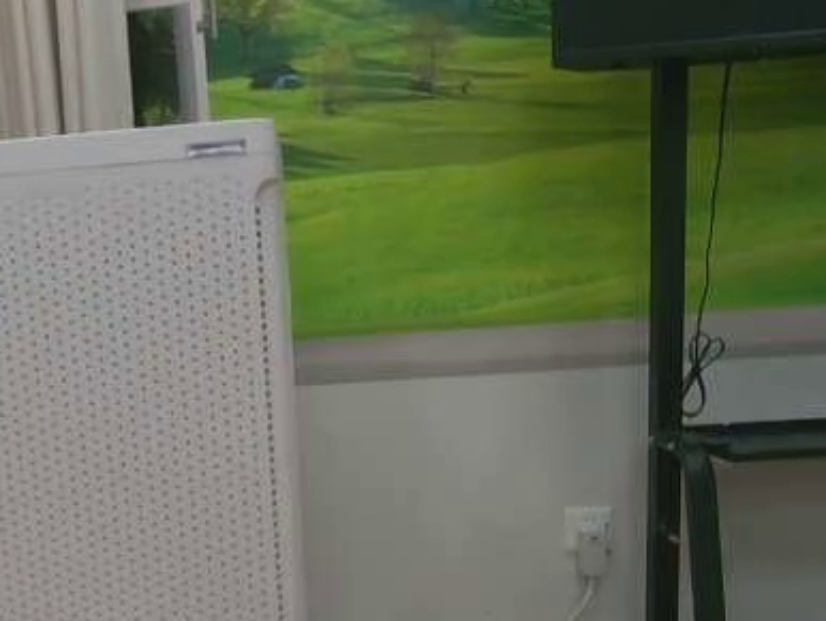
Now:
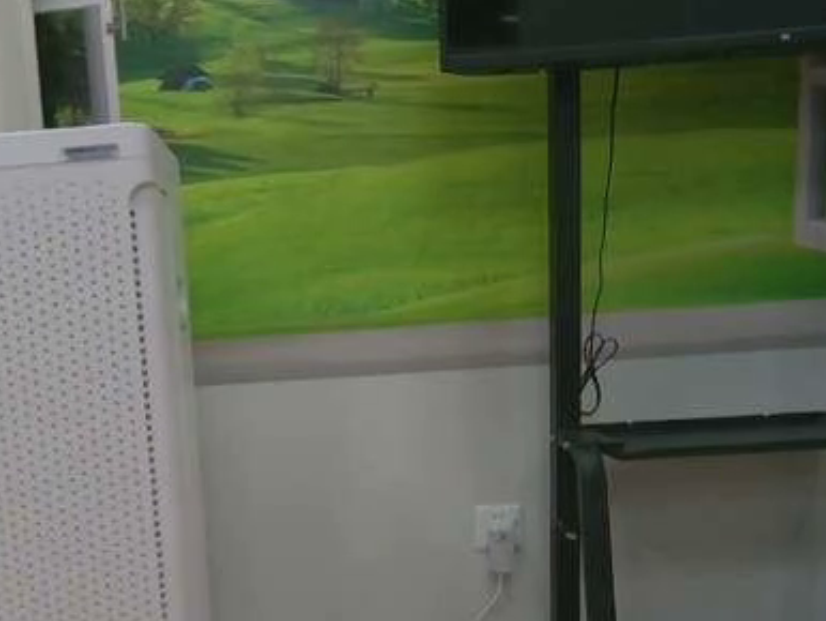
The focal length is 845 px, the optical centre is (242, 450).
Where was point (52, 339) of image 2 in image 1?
[172, 336]
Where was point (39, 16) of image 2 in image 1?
[131, 14]
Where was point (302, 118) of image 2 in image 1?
[395, 117]
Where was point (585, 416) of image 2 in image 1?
[688, 417]
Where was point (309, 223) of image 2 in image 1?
[400, 222]
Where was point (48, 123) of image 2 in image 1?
[138, 121]
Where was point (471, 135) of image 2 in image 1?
[567, 133]
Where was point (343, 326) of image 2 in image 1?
[433, 326]
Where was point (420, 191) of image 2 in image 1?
[514, 190]
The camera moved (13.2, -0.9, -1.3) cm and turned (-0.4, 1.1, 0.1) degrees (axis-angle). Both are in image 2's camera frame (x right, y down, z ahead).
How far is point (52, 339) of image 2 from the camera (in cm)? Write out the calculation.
Match in image 1: (172, 336)
Lens distortion: small
Without the rotation = (172, 336) rotated by (0.4, -1.1, -0.1) degrees = (155, 330)
Shift in x = 155 − 52 = 103 px
Pixels from centre = 155 − 242 = -87 px
Depth = (focal length × move right − pixels from centre × move ahead) ÷ shift = (845 × 13.2 − (-87) × (-1.3)) ÷ 103 = (11154 − 113.1) ÷ 103 = 11040.9 ÷ 103 = 107.2 cm
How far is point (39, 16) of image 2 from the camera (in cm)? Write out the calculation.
Match in image 1: (131, 14)
Lens distortion: small
Without the rotation = (131, 14) rotated by (0.4, -1.1, -0.1) degrees = (113, 6)
Shift in x = 113 − 39 = 74 px
Pixels from centre = 113 − 242 = -129 px
Depth = (focal length × move right − pixels from centre × move ahead) ÷ shift = (845 × 13.2 − (-129) × (-1.3)) ÷ 74 = (11154 − 167.7) ÷ 74 = 10986.3 ÷ 74 = 148.5 cm
